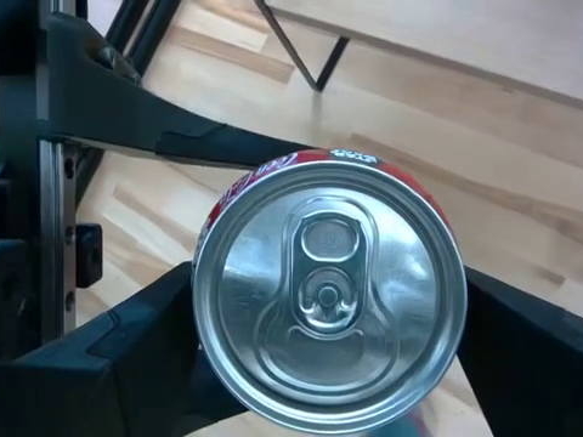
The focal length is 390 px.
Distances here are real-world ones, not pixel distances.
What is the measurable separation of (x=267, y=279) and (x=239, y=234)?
0.01 meters

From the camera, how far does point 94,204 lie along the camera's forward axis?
52.2 cm

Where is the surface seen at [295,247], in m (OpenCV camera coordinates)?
(0.001, 0.006, 0.080)

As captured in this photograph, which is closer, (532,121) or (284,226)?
(284,226)

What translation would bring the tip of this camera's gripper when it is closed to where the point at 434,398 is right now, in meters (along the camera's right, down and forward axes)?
(0.111, 0.137, 0.229)

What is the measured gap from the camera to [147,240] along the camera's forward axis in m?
0.48

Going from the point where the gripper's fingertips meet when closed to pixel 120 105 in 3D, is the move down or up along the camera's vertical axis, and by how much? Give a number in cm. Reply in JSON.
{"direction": "up", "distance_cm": 4.9}

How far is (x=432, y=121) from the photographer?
1.234ft

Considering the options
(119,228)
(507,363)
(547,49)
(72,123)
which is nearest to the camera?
(507,363)

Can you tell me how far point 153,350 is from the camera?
73 mm

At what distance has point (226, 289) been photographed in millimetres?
80

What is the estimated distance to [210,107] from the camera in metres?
0.48

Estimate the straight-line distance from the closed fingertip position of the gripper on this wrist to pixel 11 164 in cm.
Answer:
9.6

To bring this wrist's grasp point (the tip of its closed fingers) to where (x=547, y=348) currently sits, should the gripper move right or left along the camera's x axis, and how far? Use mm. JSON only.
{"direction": "right", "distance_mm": 32}

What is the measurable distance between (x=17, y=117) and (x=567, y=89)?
24.8 cm

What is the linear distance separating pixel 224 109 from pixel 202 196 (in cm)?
10.5

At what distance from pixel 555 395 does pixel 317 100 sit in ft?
1.29

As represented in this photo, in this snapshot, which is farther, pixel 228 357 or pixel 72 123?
pixel 72 123

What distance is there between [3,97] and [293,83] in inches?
14.12

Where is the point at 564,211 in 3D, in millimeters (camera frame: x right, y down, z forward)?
(227, -6, 325)

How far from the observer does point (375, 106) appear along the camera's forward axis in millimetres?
399

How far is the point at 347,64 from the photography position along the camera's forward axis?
0.42 metres

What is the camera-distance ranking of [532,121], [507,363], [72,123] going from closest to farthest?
[507,363], [72,123], [532,121]

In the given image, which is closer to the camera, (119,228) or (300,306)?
(300,306)

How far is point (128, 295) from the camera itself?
18.76 inches

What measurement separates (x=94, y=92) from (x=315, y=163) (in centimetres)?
6.5

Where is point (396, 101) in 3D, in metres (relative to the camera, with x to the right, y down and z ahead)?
(0.104, -0.117, 0.393)
